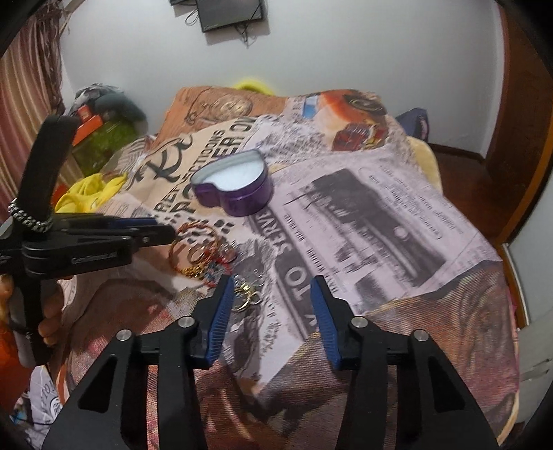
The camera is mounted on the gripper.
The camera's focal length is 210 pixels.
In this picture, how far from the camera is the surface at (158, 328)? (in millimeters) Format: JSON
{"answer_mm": 139}
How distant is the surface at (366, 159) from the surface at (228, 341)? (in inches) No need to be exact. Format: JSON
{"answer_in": 11}
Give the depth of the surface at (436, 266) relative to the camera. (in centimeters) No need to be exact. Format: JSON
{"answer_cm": 14}
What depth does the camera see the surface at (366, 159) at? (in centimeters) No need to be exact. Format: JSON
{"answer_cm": 27}
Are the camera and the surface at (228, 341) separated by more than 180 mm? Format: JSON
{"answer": false}
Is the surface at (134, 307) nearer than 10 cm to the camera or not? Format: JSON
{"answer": false}
